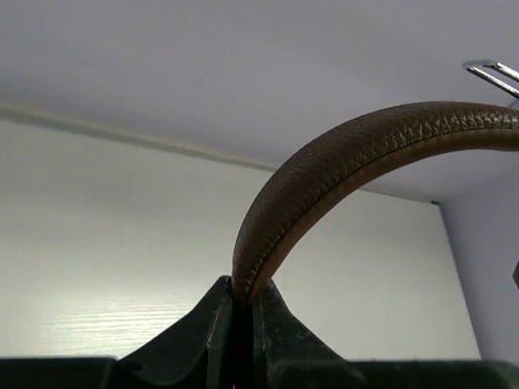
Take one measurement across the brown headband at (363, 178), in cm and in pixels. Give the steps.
Physical span ≈ 8.2 cm
Opposite edges: (235, 245), (501, 107)
Span in pixels = √((501 − 235)² + (245 − 107)²) = 300 px
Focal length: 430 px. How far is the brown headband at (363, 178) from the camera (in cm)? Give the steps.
Distance from the camera = focal length × physical span / span in pixels = 430 × 8.2 / 300 = 11.8 cm
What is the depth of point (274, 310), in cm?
10.9
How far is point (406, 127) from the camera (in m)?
0.110
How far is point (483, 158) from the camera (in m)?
0.781
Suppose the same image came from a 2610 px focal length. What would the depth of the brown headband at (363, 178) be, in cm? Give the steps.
Distance from the camera = focal length × physical span / span in pixels = 2610 × 8.2 / 300 = 71.3 cm
